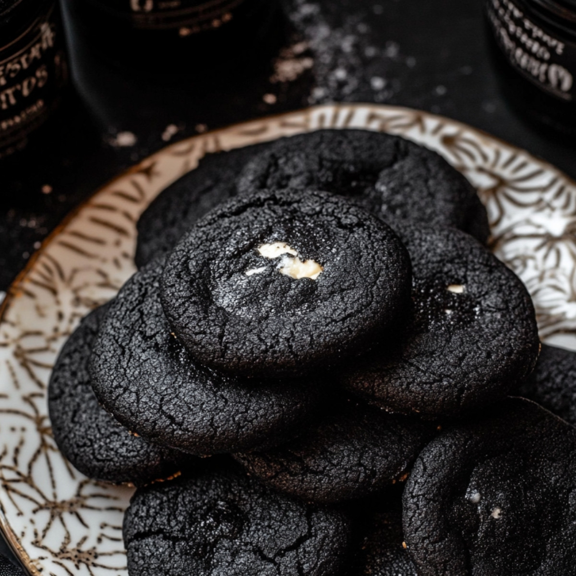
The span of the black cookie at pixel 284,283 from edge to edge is 7.2 centimeters.
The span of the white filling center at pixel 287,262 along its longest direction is 2.0 centimeters.
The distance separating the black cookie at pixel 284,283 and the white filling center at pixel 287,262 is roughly 0.8 centimeters.
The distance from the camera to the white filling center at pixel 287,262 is 36.7 centimeters.
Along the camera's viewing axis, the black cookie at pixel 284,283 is 36.2 centimeters out.
